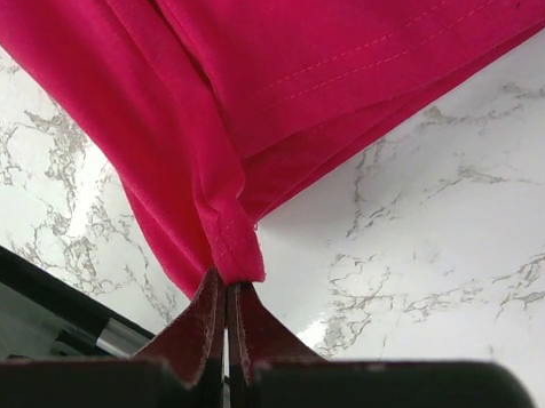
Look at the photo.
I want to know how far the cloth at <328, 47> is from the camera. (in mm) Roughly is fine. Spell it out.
one hundred fifty-three millimetres
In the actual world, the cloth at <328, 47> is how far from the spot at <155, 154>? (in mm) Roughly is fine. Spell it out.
seventy-five millimetres
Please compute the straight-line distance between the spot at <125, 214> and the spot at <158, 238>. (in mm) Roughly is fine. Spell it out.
fifty-five millimetres
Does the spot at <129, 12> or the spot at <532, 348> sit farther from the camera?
the spot at <532, 348>
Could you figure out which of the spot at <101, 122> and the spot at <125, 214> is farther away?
the spot at <125, 214>
